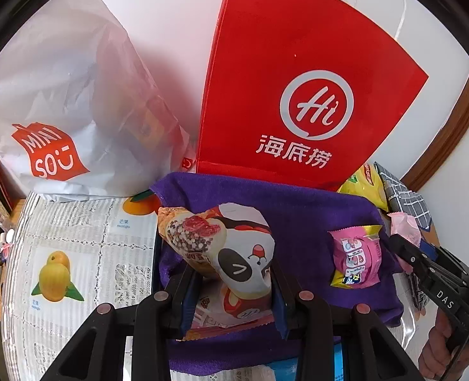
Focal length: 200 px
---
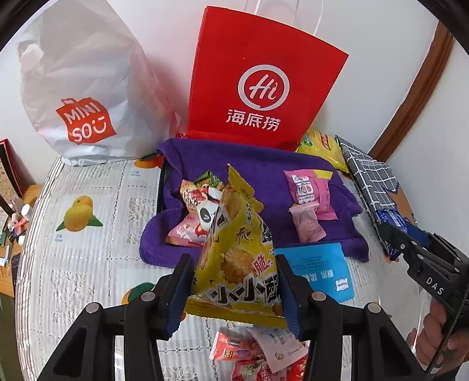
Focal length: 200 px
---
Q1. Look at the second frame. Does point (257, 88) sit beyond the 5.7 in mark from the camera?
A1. Yes

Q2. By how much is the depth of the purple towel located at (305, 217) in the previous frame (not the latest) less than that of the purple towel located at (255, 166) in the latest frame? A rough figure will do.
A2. 4 in

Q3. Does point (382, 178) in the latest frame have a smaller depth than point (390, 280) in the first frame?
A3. No

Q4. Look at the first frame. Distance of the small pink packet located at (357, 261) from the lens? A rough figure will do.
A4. 8 in

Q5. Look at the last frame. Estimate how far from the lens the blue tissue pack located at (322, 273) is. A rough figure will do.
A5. 8 in

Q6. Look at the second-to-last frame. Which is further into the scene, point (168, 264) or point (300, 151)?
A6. Point (300, 151)

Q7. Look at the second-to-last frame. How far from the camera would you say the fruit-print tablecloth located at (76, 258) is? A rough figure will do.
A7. 6 in

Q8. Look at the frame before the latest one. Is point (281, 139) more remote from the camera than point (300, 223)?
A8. No

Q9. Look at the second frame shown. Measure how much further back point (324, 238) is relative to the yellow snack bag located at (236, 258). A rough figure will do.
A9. 9 in

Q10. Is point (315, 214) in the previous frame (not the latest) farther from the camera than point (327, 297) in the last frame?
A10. Yes

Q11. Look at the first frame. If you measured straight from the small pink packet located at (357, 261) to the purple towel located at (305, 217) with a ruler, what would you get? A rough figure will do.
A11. 4 in

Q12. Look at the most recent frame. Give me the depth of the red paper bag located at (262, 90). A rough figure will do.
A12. 11 in

